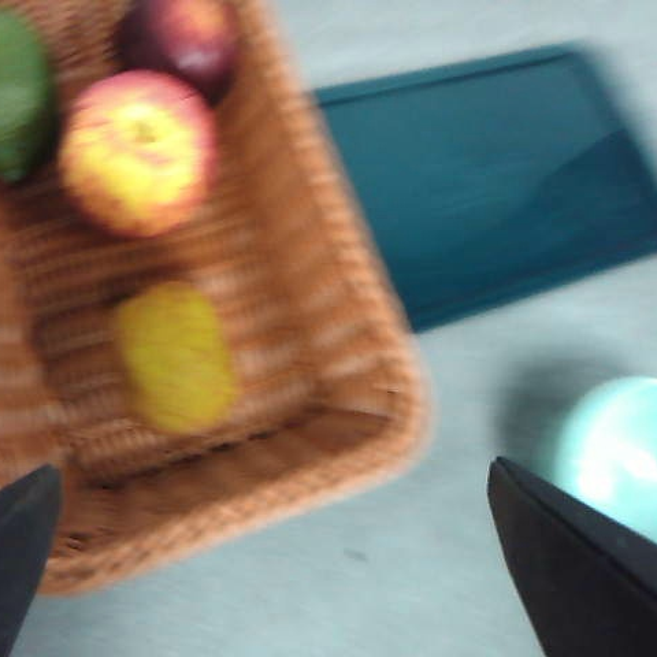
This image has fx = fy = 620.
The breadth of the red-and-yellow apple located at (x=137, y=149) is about 6.6 centimetres.
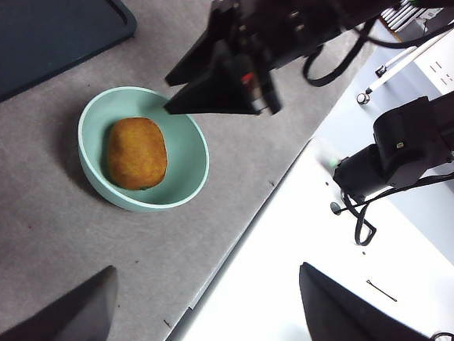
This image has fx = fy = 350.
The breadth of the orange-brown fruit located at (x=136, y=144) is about 5.3 centimetres.
